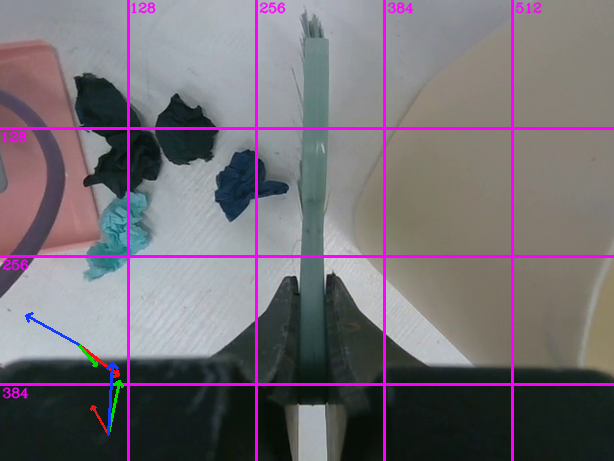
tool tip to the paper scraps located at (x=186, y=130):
19 cm
